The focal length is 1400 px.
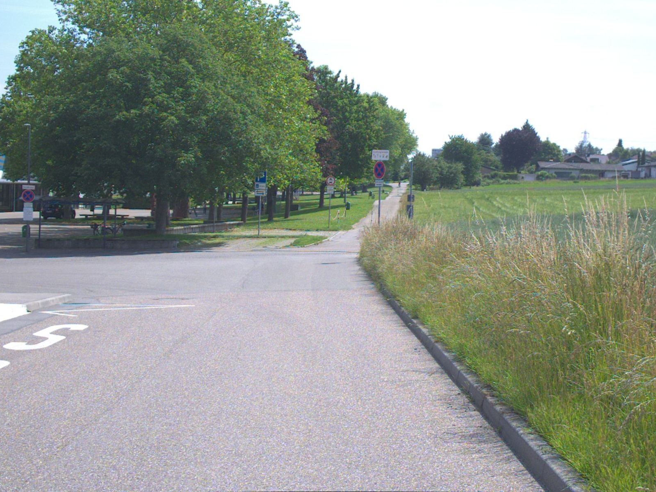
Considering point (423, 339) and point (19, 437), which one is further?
point (423, 339)

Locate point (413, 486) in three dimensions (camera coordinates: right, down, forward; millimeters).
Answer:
(487, 1365, 8019)

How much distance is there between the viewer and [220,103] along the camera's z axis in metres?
65.6

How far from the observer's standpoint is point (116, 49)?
67.7 metres

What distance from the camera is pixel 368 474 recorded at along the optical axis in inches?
332

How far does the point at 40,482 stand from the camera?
8034 millimetres

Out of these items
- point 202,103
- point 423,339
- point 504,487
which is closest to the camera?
point 504,487

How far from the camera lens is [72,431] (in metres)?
9.95

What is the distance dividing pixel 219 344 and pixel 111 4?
64140mm

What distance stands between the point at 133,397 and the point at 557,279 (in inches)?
146

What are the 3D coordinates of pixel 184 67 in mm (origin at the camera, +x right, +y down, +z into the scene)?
(-6897, -8538, 67583)

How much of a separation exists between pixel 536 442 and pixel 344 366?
5684 mm

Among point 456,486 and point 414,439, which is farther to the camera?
point 414,439

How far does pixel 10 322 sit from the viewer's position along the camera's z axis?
19.7 meters

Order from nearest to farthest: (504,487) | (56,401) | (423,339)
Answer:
(504,487)
(56,401)
(423,339)

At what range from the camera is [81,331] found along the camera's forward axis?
731 inches

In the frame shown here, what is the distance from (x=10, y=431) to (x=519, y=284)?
15.1 feet

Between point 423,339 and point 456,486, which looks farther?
point 423,339

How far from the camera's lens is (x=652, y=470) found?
22.4ft

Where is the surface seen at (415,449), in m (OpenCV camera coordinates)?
(0.59, 1.35, 9.39)

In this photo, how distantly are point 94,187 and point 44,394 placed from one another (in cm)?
5507

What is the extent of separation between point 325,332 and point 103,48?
175 ft

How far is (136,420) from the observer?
10577 millimetres
